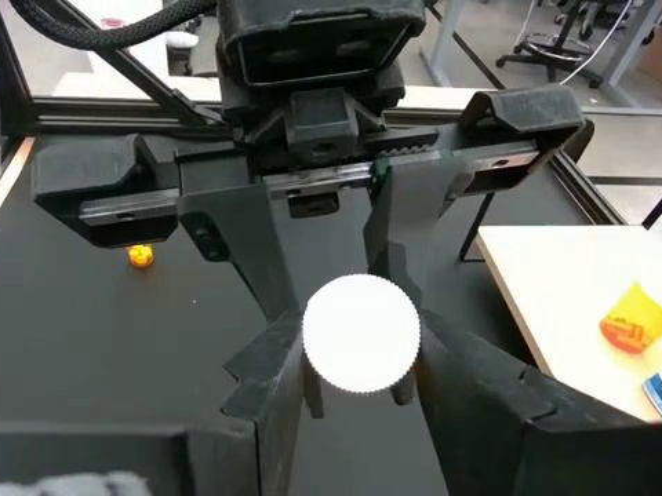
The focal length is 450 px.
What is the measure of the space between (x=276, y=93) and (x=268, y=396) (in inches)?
4.25

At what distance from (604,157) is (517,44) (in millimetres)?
1200

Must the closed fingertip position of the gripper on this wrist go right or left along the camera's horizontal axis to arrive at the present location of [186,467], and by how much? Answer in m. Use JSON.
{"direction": "left", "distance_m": 0.017}

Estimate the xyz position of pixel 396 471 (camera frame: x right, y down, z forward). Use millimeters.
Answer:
(48, 165, 328)

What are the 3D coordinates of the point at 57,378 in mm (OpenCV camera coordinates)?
(-217, 103, 342)

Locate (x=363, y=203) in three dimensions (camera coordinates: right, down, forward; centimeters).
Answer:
(3.8, -5.4, 53.8)

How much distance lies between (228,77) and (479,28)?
3.680m

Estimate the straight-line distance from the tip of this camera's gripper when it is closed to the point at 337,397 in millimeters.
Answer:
273

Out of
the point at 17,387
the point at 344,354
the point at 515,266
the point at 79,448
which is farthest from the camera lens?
the point at 515,266

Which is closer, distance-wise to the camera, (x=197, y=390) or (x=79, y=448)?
(x=79, y=448)

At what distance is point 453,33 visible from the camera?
2852 mm

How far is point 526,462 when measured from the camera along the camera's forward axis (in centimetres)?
5.9

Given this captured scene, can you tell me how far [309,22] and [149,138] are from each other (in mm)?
517

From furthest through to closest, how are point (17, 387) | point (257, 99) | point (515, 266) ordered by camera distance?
point (515, 266), point (17, 387), point (257, 99)

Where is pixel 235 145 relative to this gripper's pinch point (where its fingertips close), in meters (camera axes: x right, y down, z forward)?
(-0.039, -0.054, 0.040)

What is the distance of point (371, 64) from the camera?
141mm

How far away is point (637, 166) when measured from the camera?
90.37 inches

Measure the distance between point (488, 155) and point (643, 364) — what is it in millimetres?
302

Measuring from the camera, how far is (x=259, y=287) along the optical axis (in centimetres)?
14.1

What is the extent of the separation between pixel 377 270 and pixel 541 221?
18.54 inches

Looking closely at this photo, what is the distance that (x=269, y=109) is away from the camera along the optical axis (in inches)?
5.78

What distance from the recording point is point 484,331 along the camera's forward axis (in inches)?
16.86

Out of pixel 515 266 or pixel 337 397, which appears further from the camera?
pixel 515 266

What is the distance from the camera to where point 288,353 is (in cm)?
7.8

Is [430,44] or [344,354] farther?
[430,44]

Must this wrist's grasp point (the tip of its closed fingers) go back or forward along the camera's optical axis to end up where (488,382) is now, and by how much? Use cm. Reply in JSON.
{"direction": "back", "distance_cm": 4.0}

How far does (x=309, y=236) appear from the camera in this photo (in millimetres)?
488
